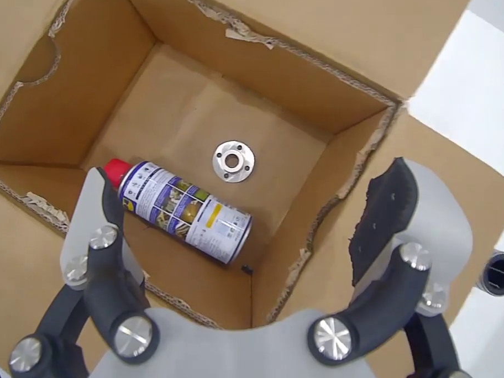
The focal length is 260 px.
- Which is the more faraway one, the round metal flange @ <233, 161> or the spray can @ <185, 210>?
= round metal flange
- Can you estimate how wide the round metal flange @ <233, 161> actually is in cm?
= 5.8
